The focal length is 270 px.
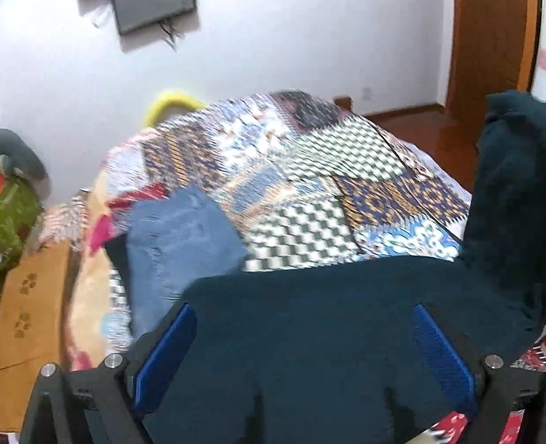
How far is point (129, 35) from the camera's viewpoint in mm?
953

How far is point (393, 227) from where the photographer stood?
42.0 centimetres

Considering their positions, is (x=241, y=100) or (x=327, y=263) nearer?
(x=327, y=263)

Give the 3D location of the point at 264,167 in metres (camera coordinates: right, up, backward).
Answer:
(-0.018, 0.116, -0.565)

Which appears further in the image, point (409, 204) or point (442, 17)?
point (442, 17)

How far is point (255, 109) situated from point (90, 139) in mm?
1093

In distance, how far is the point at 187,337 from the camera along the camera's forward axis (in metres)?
0.099

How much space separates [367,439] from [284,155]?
0.524 metres

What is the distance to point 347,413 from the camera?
17.5 centimetres

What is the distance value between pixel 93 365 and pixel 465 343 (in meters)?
0.460

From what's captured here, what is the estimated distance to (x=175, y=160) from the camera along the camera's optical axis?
64.4 cm

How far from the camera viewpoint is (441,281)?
265 mm

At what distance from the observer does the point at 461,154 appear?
1396 mm

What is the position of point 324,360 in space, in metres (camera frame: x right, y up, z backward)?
(0.044, -0.126, -0.218)

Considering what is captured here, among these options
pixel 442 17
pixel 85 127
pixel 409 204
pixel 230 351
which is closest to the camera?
pixel 230 351

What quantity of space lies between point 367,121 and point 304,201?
0.356 meters

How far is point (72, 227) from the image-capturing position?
703 millimetres
